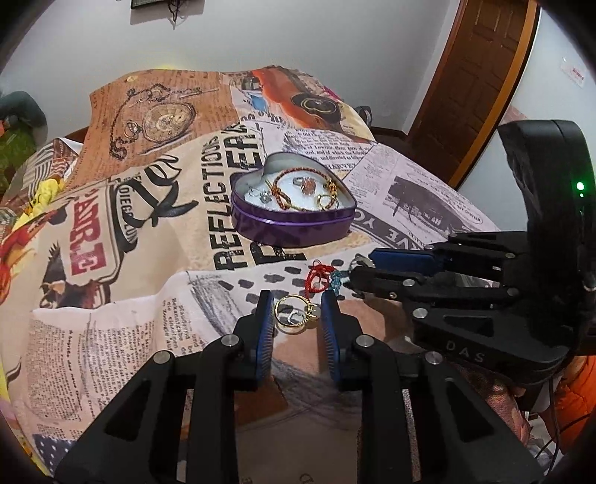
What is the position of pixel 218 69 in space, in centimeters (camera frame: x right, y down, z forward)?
(-46.7, -99.4, 100.4)

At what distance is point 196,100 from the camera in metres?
0.424

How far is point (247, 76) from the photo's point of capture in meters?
0.614

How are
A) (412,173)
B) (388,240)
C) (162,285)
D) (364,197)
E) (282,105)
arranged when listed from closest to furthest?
(162,285), (388,240), (364,197), (412,173), (282,105)

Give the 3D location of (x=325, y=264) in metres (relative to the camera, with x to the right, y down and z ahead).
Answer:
(0.021, 0.019, 0.175)

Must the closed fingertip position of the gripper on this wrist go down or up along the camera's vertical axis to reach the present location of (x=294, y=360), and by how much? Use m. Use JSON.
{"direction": "down", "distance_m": 0.031}

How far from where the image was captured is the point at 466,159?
904 millimetres

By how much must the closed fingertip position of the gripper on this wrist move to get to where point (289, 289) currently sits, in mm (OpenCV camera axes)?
(-6, -2, 19)

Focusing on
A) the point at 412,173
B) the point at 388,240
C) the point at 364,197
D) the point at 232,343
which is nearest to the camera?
the point at 232,343

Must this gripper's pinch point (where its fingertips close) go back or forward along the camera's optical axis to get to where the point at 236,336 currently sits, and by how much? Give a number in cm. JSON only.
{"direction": "back", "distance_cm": 5.1}

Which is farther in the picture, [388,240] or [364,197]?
[364,197]

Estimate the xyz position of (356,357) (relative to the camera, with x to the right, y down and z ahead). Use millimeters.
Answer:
(21, 43, 74)

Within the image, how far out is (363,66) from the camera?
4.190 feet

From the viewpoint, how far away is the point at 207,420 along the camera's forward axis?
0.138 feet

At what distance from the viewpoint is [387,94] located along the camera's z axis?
1.554 meters

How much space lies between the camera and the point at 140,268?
0.145 meters

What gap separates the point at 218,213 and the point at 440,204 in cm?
26.3

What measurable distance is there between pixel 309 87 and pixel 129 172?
0.582 m

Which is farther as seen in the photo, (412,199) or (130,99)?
(130,99)

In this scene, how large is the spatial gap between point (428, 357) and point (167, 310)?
0.442ft

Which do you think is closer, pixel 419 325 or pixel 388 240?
pixel 419 325

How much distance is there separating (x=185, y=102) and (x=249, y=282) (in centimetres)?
50.2

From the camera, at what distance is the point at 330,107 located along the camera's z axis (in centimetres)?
59.9

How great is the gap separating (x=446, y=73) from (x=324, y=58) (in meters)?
1.099

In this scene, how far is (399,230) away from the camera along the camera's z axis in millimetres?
210

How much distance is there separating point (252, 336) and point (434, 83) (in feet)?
7.419

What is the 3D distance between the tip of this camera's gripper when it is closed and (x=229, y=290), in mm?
44
